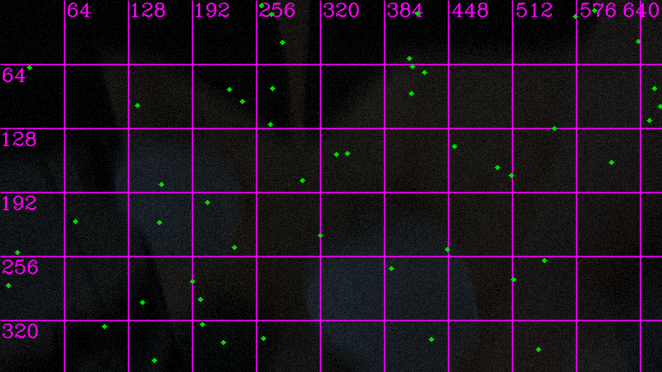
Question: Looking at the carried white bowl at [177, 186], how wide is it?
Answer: 6.0 inches

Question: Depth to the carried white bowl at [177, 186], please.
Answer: 17.4 inches

